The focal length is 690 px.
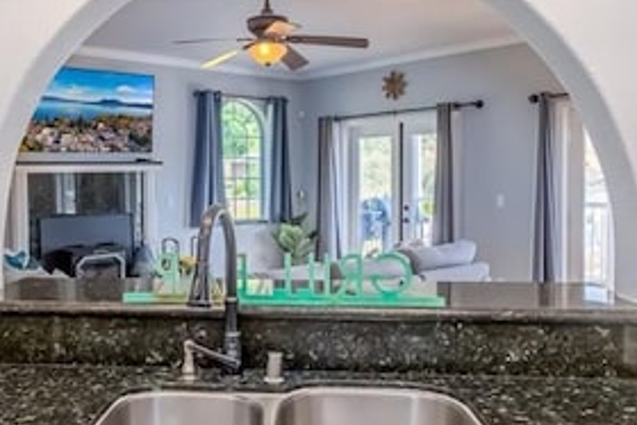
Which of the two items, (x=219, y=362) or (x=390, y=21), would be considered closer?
(x=219, y=362)

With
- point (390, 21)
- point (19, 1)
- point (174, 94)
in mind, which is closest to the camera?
point (19, 1)

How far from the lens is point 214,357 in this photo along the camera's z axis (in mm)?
1628

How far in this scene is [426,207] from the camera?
707 cm

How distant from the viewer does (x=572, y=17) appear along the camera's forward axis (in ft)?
5.51

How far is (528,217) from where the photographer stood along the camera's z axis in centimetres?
625

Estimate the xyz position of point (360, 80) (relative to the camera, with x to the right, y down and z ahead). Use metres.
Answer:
(0.42, -1.42, 7.45)

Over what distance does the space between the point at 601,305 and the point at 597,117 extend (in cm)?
46

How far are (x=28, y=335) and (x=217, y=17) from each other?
372cm

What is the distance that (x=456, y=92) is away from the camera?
663cm

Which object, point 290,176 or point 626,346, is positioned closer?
point 626,346

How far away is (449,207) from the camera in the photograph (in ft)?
21.9

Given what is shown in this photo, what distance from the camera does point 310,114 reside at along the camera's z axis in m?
7.99

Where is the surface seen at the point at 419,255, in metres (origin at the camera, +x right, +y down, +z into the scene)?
(0.67, 0.29, 4.83)

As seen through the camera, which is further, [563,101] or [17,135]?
[563,101]

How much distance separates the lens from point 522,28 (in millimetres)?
1788

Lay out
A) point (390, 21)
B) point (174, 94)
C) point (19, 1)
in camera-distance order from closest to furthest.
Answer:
point (19, 1)
point (390, 21)
point (174, 94)

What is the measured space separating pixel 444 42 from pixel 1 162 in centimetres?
515

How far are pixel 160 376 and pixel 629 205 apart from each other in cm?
121

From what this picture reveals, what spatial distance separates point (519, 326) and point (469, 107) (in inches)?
198

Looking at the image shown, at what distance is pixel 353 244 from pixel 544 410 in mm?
6245

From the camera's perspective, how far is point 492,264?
6537mm

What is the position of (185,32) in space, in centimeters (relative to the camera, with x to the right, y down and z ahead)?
(-110, -147, 549)
